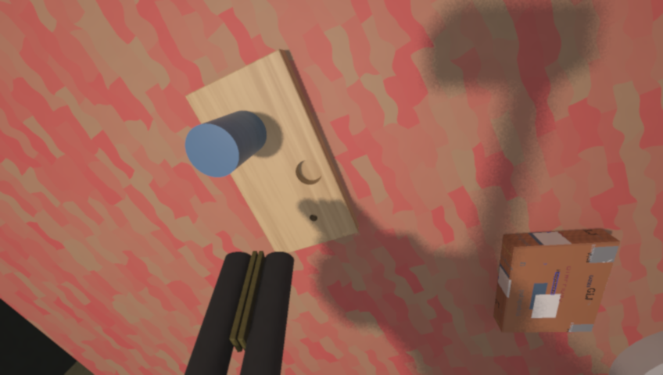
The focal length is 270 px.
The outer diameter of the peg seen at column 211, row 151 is 2.4 cm.
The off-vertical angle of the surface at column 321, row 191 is 90°.
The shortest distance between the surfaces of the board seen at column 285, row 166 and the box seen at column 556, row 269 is 9.2 cm.
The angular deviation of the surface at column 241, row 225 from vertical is 90°.
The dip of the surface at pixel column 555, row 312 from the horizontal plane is 0°.
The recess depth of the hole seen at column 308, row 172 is 0.7 cm.
